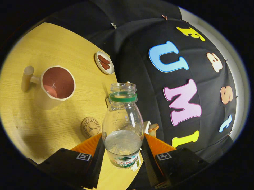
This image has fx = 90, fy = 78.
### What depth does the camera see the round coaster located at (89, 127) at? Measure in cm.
I'd estimate 28.7 cm.

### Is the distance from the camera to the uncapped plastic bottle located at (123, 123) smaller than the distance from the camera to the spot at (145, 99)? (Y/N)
Y

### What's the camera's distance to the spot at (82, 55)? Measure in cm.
Maybe 41.3 cm.

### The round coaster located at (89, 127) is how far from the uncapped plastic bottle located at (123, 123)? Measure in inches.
That's roughly 10.3 in.

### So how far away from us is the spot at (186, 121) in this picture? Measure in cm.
About 56.5 cm.

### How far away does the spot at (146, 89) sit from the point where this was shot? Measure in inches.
Estimated at 25.5 in.

